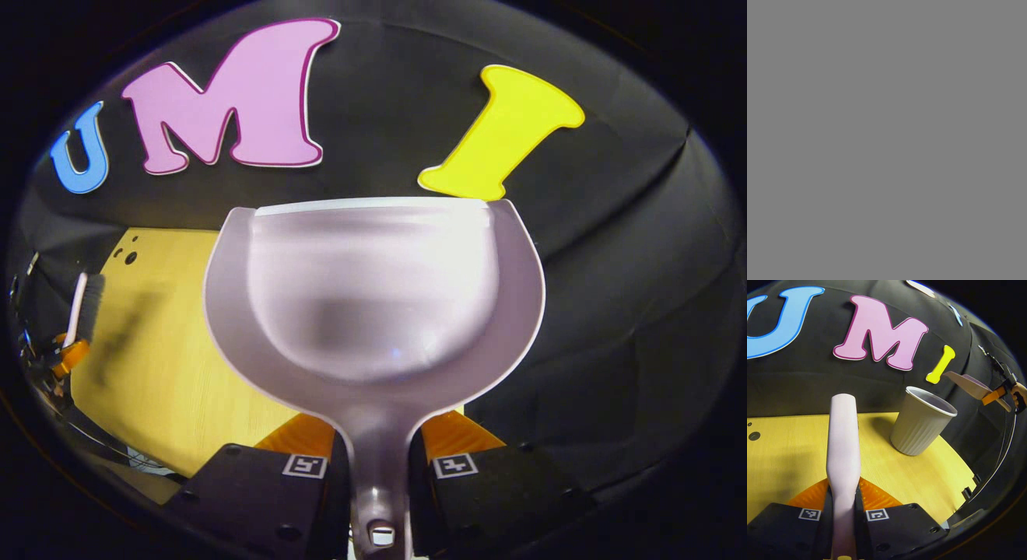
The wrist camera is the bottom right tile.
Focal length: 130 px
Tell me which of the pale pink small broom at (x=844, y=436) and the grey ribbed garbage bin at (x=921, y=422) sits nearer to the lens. The pale pink small broom
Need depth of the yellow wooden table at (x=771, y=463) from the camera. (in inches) ~8.7 in
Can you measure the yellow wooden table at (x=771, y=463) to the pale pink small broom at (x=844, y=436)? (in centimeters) ~31.8 cm
